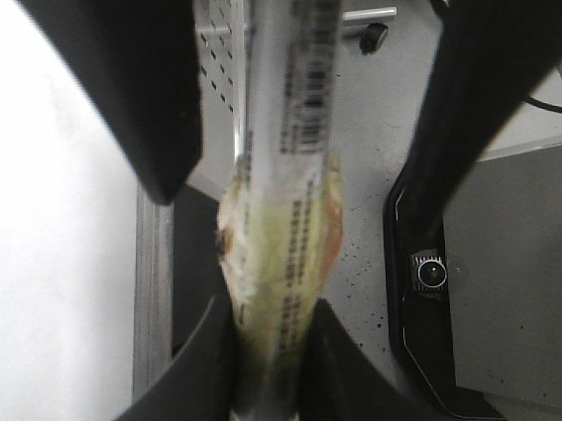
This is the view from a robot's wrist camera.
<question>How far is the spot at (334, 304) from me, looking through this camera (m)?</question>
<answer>1.058 m.</answer>
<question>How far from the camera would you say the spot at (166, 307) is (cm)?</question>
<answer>26.0 cm.</answer>
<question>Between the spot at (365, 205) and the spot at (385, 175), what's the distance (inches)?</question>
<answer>3.2 in.</answer>
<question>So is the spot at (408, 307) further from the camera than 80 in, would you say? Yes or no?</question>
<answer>No.</answer>
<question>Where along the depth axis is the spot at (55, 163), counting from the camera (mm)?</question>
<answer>233 mm.</answer>
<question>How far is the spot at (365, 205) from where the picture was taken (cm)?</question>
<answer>108.2 cm.</answer>
